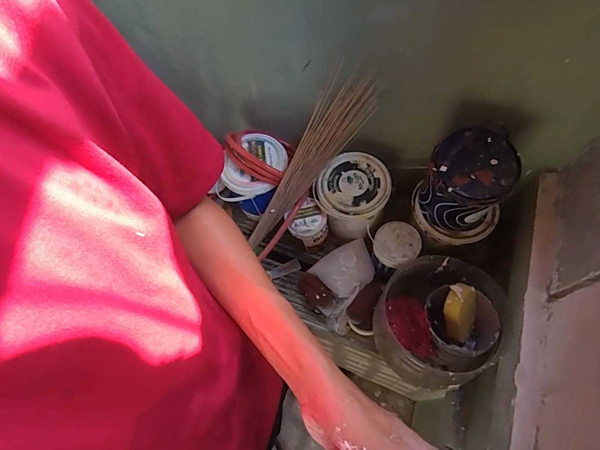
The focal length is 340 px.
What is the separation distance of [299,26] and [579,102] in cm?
52.6

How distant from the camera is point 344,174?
0.85 meters

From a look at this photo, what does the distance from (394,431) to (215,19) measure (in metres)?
0.83

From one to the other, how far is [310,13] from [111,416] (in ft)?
2.30

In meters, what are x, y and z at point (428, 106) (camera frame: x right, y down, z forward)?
(0.276, -0.256, 0.740)

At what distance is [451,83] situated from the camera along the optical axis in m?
0.67

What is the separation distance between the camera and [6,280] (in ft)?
0.51

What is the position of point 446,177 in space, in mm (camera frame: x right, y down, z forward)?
(269, -88, 630)

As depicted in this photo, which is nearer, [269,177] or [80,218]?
[80,218]

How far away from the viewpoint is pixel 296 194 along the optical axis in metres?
0.82

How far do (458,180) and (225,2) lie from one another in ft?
1.93

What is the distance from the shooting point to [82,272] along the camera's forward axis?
18.6 centimetres

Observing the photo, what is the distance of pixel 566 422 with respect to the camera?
1.612 ft

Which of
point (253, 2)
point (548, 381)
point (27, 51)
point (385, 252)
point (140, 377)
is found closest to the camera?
point (27, 51)

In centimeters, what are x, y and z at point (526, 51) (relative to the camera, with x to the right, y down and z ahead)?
(37.1, -28.4, 56.4)

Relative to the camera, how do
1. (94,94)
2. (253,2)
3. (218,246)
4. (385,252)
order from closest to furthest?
(94,94) → (218,246) → (253,2) → (385,252)

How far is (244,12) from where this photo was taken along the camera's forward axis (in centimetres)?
70.9

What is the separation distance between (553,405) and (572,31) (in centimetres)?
55.9

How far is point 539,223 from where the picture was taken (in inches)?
28.00

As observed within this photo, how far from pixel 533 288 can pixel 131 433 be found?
2.191 feet

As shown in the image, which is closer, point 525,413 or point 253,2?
point 525,413

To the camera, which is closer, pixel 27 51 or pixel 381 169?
pixel 27 51

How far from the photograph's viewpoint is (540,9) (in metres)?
0.49
